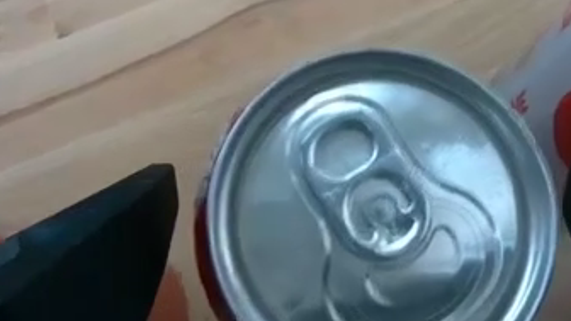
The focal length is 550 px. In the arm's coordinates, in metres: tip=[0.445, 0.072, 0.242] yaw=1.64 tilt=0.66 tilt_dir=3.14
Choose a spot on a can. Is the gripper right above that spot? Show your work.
Can: at (383, 284)
Where the gripper would land: (319, 245)
Error right in the image ≈ 0.000 m
Error up in the image ≈ -0.018 m
Image right, in the arm's axes = (cos(yaw), sin(yaw)) = (cos(1.64), sin(1.64)) = (-0.069, 0.998)
Image up, in the arm's axes = (-sin(yaw), cos(yaw)) = (-0.998, -0.069)
Move = error right · image right + error up · image up = 0.000 · (-0.069, 0.998) + (-0.018) · (-0.998, -0.069) = (0.018, 0.001) m
New position = tip + move = (0.445, 0.072) + (0.018, 0.001) = (0.463, 0.073) m
Distance to move = √(0.018² + 0.001²) = 0.018 m
Lined up (within 0.02 m)? 0.018 < 0.02, so yes
